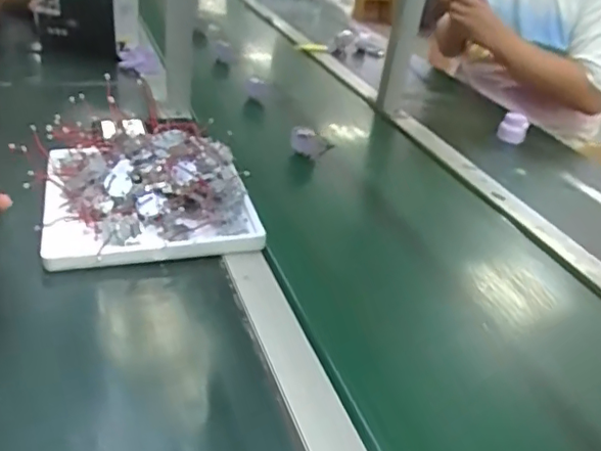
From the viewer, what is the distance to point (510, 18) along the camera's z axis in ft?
4.415

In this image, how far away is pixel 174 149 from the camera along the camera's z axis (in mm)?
725

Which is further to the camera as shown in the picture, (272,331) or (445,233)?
(445,233)

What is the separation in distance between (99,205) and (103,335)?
19.1 cm

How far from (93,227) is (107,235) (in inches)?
1.15

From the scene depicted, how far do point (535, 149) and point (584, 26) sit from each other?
0.296 metres

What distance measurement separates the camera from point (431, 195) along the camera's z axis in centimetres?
135.0

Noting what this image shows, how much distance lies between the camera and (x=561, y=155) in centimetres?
114.8

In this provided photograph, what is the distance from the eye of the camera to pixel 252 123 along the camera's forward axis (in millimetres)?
1099

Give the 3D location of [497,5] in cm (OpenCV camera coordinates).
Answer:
(45.2, -50.5, 135.3)

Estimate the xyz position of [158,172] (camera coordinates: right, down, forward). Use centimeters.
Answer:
(-17.2, -6.5, 71.9)

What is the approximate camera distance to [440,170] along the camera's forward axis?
1.318m

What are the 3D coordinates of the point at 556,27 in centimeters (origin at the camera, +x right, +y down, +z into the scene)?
(55.0, -42.6, 126.5)

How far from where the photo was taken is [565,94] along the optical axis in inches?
48.20

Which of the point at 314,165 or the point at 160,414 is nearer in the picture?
the point at 160,414

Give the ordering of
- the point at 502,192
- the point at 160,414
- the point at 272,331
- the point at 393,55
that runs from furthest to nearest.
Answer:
the point at 393,55 → the point at 502,192 → the point at 272,331 → the point at 160,414

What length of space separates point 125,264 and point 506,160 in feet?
2.775

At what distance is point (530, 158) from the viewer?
1169 mm

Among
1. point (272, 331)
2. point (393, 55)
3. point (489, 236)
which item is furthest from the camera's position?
point (489, 236)

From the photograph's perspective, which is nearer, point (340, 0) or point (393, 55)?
point (393, 55)

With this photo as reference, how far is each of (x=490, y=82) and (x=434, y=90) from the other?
13.1cm

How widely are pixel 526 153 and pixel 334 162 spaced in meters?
0.394

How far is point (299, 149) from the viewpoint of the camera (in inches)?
38.91
